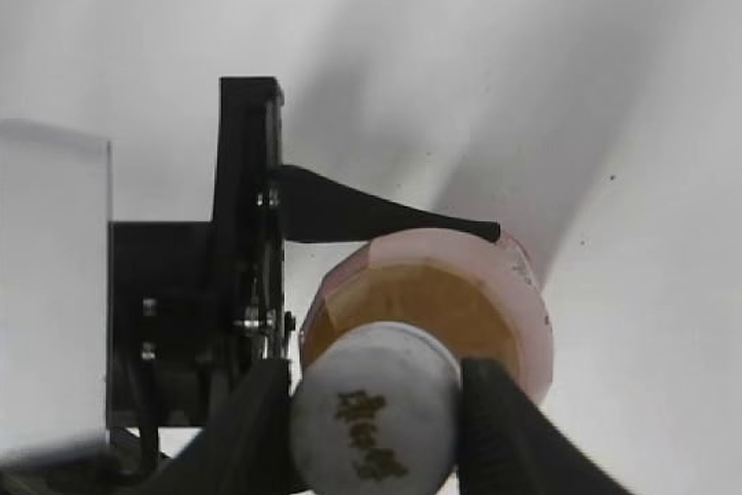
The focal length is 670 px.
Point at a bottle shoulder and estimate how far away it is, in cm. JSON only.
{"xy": [491, 303], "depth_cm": 14.8}
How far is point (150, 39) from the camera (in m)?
0.336
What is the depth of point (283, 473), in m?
0.106
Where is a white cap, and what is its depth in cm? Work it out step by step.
Pixel: (375, 421)
Opposite edges: (292, 416), (456, 424)
Apparent size = √((456 - 292)² + (424 - 416)²) = 164 px
True size ≈ 2.6 cm
Depth = focal length × true size / apparent size = 670 × 2.6 / 164 = 10.6 cm
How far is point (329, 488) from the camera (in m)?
0.107
